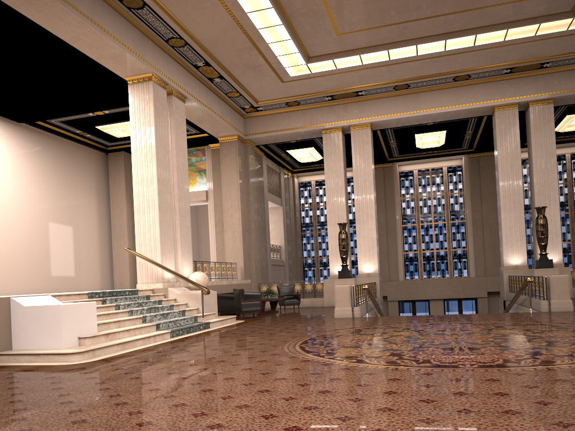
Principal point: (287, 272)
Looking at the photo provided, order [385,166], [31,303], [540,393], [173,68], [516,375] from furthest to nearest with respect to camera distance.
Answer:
[385,166] → [173,68] → [31,303] → [516,375] → [540,393]

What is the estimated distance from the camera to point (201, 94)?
588 inches

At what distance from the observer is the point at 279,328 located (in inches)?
413

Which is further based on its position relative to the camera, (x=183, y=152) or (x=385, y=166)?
(x=385, y=166)

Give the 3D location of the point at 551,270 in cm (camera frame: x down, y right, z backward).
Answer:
(-4, 764, -1434)

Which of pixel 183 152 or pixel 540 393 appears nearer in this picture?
pixel 540 393

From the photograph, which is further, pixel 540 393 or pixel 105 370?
pixel 105 370

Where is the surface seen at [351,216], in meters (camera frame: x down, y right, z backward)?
(-2.82, 3.24, -24.90)

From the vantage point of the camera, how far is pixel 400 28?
12978mm

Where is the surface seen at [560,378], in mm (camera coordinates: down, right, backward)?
(951, 2438, -4425)

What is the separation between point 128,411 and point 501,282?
1493 cm

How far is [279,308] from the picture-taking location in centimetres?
1754

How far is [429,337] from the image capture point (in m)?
7.75

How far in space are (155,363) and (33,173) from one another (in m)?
12.3

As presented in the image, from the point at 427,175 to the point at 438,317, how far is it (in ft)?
47.3

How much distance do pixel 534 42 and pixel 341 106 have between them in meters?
6.19

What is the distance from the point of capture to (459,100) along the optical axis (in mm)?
16380

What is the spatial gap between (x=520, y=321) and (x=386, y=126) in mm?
10542

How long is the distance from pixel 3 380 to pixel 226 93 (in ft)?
41.7

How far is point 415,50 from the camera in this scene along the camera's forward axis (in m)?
14.0

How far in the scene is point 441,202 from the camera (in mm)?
23723

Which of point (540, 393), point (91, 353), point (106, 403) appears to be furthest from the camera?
point (91, 353)

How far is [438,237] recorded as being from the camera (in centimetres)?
2375
